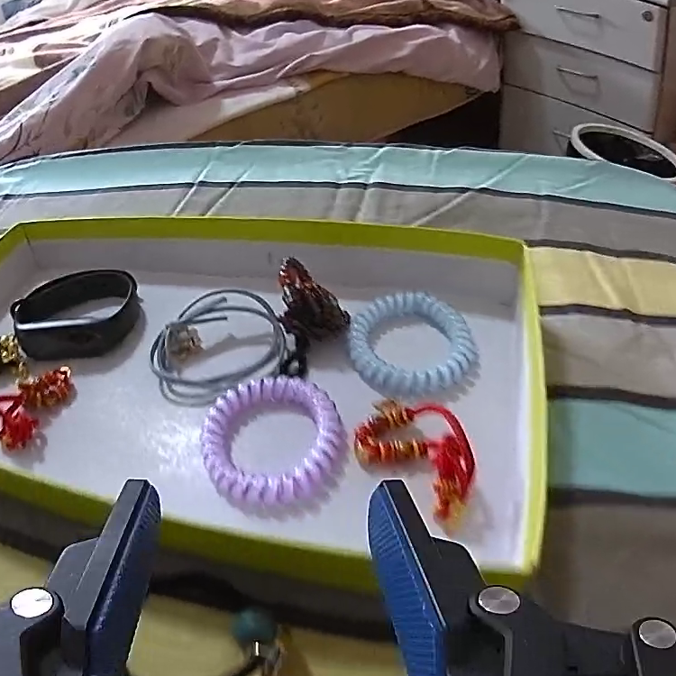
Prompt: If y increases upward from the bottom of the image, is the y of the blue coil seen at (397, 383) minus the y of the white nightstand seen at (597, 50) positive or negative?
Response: negative

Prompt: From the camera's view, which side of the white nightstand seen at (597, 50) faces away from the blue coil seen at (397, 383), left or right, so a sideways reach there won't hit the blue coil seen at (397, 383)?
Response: right

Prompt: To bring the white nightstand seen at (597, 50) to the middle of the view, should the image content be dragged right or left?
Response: left

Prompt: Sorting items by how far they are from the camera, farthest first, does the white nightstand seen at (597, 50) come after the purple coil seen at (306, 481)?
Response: no

